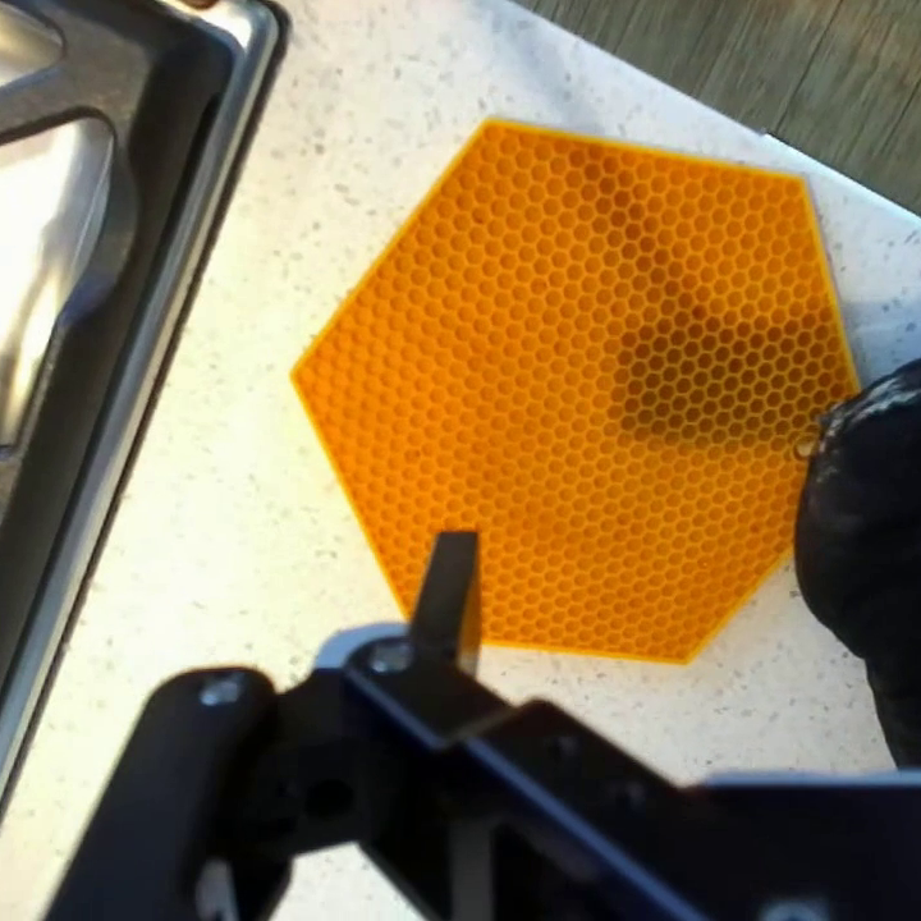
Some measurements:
Distance of the orange placemat from the lens in cm? Leave out the unit.
29.3
For my lab report, what is the width of the orange placemat in cm? Leave out the unit.
16.1
